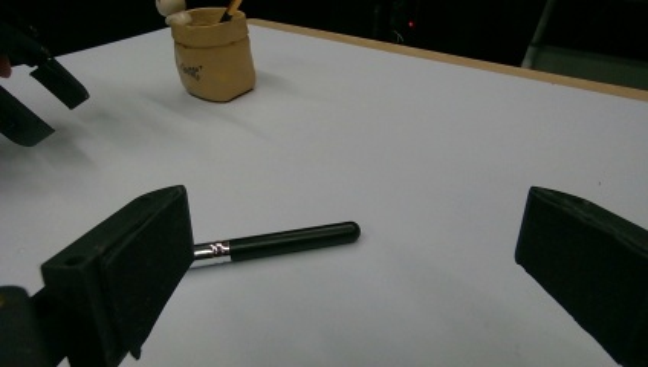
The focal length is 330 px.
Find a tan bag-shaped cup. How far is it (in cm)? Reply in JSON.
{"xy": [214, 64], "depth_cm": 32.3}
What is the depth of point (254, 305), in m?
0.166
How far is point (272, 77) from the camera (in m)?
0.397
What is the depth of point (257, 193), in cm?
23.3
